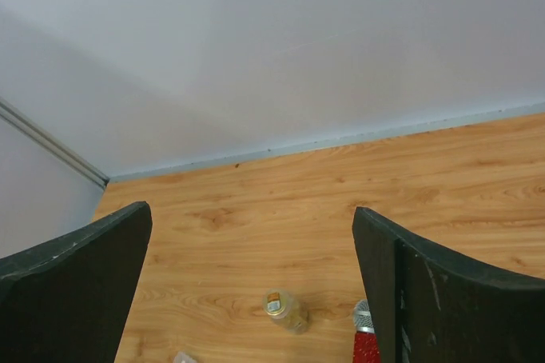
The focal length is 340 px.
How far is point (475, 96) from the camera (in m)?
0.61
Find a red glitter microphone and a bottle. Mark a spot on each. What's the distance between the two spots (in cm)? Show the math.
Red glitter microphone: pixel (363, 322), depth ≈ 47.9 cm
Bottle: pixel (288, 311), depth ≈ 48.8 cm
Difference in the image plane ≈ 10.6 cm
Depth difference = 48.8 − 47.9 = 0.9 cm
Straight-line distance = √(difference in the image plane² + depth difference²) = √(10.6² + 0.9²) = 10.6 cm
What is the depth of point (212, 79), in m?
0.67
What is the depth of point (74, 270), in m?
0.09
